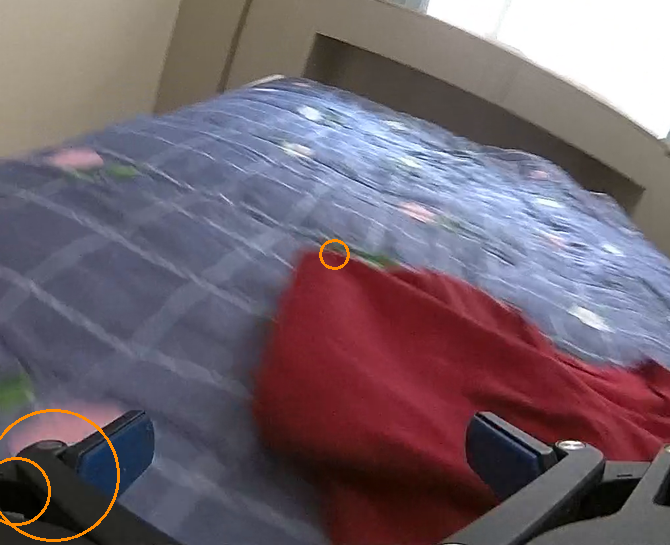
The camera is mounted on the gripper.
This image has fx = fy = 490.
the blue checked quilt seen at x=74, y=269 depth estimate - 0.231 m.
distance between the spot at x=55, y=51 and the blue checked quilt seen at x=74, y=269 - 1.265 m.
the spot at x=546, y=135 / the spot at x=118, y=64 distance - 1.582 m.
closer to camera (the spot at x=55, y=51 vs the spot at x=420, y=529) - The spot at x=420, y=529.
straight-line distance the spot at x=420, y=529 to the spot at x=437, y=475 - 0.023 m.
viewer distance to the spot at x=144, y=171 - 0.363 m.
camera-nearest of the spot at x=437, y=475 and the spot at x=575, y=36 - The spot at x=437, y=475.
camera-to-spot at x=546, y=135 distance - 1.725 m.
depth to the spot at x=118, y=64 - 1.446 m.
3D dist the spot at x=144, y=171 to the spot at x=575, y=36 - 2.317 m.
